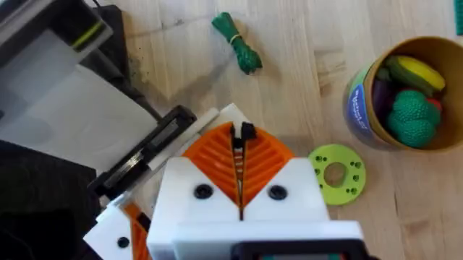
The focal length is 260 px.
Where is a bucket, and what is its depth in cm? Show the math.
Location: (405, 94)
Edge pixels: (403, 42), (403, 149)
Size in the image = 149 - 42 = 107 px
True size: about 13.3 cm
Depth = focal length * true size / size in the image = 260 * 13.3 / 107 = 32.3 cm
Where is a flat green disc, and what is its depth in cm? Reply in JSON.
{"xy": [336, 172], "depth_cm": 40.3}
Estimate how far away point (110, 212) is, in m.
0.230
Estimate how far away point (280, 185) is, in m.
0.143
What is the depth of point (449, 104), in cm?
36.2
